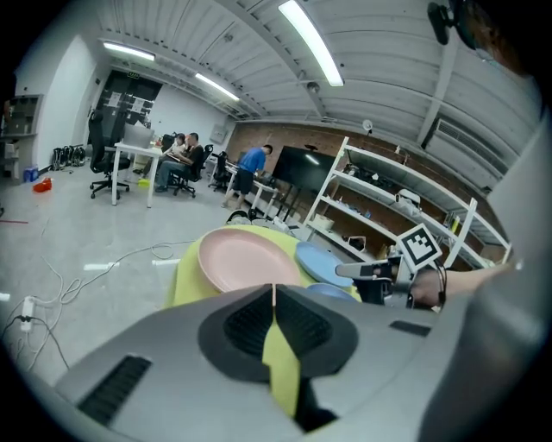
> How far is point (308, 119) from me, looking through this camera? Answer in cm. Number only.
250.8
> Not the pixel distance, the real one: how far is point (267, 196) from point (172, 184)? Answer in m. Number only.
2.124
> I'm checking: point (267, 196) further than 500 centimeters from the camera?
No.
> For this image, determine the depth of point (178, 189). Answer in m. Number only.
2.162
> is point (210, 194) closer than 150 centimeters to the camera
No.
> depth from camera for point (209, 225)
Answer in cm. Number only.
177.8
